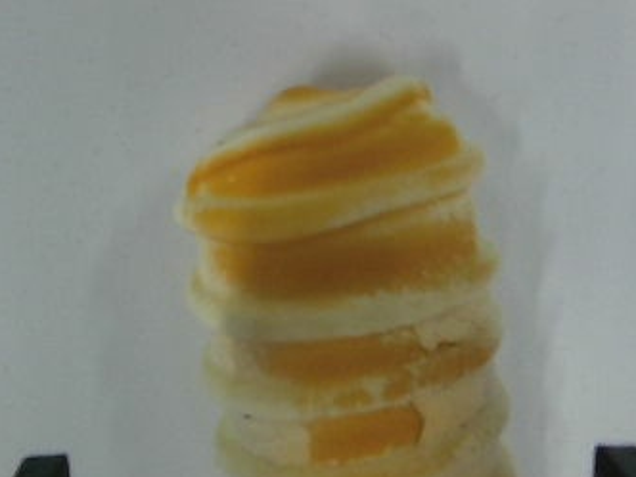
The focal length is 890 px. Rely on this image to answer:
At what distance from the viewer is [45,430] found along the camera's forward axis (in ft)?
0.74

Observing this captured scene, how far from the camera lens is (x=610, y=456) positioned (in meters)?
0.15

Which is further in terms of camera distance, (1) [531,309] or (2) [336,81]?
(1) [531,309]

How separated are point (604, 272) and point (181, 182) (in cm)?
10.5

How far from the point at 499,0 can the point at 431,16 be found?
0.01 m

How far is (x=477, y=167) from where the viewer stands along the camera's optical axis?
0.618ft

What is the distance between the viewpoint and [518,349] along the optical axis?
22.9 centimetres

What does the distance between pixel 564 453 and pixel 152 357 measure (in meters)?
0.11

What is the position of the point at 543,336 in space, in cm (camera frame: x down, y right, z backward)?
(2.4, 5.5, -22.8)

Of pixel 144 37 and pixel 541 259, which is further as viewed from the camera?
pixel 541 259

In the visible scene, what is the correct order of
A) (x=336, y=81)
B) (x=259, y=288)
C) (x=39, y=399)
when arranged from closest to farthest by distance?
(x=259, y=288) → (x=336, y=81) → (x=39, y=399)

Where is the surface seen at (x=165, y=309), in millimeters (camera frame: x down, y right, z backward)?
(17, -37, -219)

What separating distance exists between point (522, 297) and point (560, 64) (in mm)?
58

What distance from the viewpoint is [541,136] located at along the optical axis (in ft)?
0.69

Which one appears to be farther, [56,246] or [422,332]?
[56,246]

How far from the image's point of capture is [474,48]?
7.97 inches

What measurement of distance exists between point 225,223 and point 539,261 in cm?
8.4

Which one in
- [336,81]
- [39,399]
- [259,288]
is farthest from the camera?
[39,399]

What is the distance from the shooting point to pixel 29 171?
205mm

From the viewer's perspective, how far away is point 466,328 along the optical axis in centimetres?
19.0

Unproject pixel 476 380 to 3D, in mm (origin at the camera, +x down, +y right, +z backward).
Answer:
(30, 33, -196)

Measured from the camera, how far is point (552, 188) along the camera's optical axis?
215mm

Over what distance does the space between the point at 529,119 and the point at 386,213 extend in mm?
52
